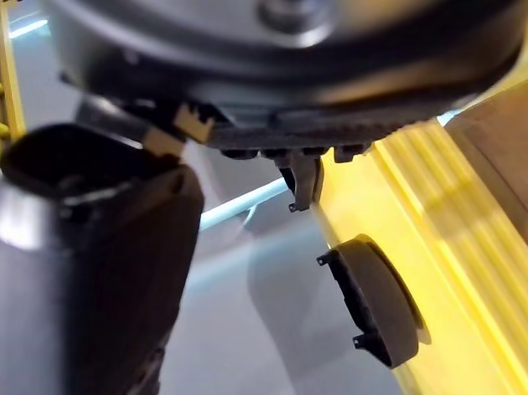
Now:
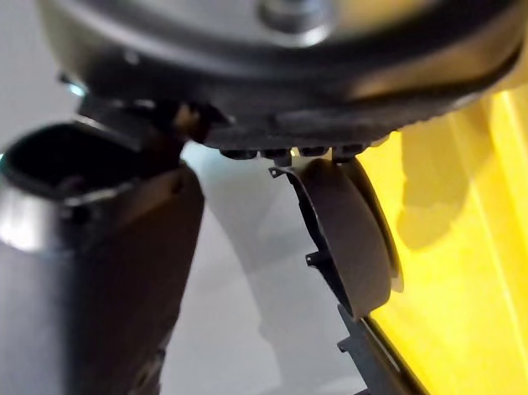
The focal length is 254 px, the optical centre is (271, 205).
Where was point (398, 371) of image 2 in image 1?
out of view
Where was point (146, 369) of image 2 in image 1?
on the gripper
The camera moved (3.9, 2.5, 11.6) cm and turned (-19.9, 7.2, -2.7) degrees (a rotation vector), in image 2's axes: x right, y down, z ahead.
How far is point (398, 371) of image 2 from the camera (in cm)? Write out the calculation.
Match in image 1: out of view, so can't triangulate
Depth by eye ≈ 24.3 cm
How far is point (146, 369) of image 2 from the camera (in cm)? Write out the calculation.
Match in image 1: it moves with the camera, so can't triangulate
Depth by eye ≈ 6.8 cm
